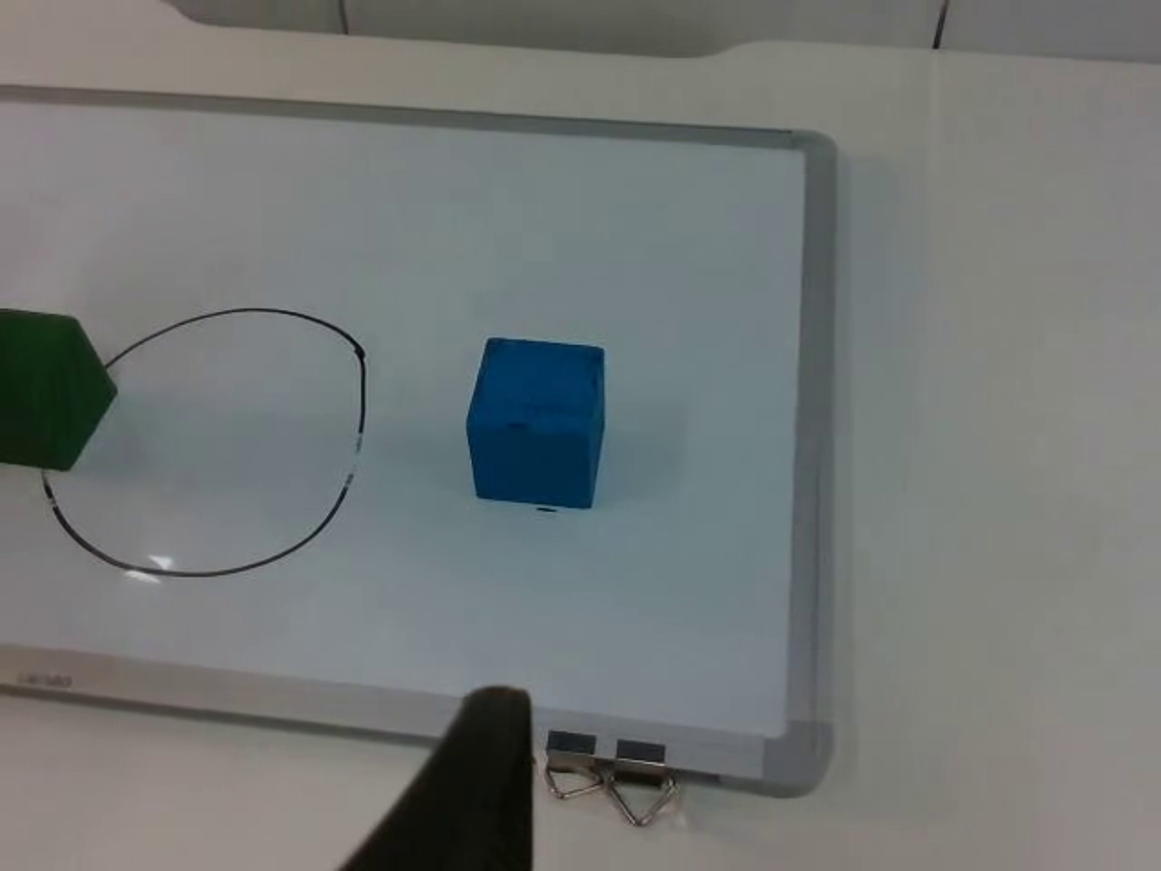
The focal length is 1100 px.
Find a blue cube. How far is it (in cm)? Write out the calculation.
Position in the image: (536, 423)
Endpoints: (528, 503), (543, 342)
Span in pixels = sqrt((543 - 528)**2 + (503 - 342)**2) = 162 px
Real span ~ 6.7 cm
Depth = focal length * real span / span in pixels = 1100 * 6.7 / 162 = 45.5 cm
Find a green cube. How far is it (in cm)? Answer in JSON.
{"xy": [46, 389], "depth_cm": 46.2}
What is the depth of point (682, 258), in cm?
56.4
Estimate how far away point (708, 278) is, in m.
0.55
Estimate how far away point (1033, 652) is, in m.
0.42
